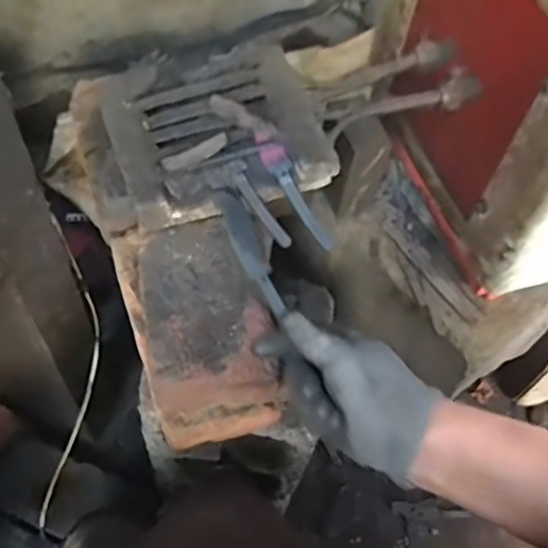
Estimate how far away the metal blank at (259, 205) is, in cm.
51.2
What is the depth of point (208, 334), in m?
0.522
